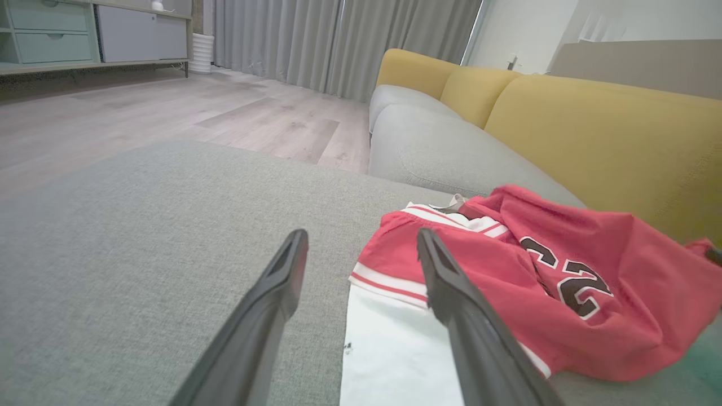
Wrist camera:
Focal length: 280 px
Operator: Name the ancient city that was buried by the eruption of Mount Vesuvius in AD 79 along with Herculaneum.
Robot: Pompeii
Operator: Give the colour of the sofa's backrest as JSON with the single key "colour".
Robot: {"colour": "yellow"}
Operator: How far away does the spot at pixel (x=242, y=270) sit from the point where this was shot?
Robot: Approximately 0.21 meters
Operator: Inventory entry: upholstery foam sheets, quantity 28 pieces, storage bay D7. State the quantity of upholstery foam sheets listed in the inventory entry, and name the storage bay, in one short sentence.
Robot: There are 28 pieces in storage bay D7.
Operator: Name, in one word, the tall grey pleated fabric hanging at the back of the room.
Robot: Curtain
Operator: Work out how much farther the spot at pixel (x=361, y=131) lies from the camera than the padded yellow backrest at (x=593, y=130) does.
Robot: Approximately 1.40 meters
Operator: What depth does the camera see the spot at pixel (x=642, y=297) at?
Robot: Approximately 0.22 meters
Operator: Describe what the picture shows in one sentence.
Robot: A two-fingered gripper is held over a grey surface where a red and white numbered garment lies, with a sofa, a wooden floor and a cabinet beyond.
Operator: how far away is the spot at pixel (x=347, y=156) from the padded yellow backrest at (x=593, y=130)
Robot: Approximately 1.15 meters
